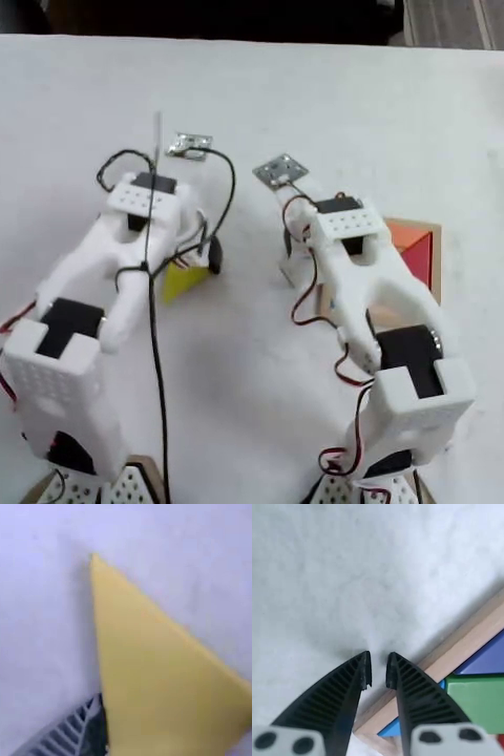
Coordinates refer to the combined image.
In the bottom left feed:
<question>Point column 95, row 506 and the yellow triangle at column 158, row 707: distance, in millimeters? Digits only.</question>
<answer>60</answer>
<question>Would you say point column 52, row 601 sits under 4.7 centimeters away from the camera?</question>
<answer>No</answer>
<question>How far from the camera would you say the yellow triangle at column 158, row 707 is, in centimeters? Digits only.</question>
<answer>11.8</answer>
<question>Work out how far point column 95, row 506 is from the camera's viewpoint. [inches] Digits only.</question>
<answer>4.2</answer>
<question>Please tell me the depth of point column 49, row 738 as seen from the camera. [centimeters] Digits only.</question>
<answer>9.9</answer>
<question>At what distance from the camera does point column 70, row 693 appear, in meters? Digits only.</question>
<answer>0.124</answer>
